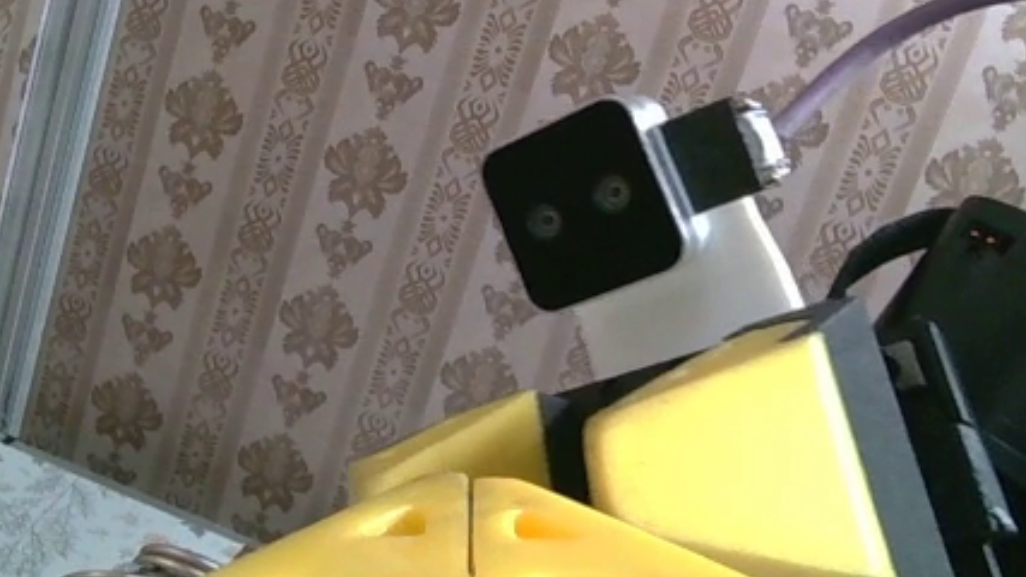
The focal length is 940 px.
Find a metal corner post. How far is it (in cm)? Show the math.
Position in the image: (73, 22)
Endpoints: (44, 2), (117, 19)
Span in pixels = sqrt((117 - 44)^2 + (19 - 2)^2) = 75 px
True span: about 5.6 cm
Depth = focal length * true span / span in pixels = 940 * 5.6 / 75 = 70.2 cm
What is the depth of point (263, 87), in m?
0.74
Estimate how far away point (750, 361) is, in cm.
12.2
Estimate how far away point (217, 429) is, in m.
0.79
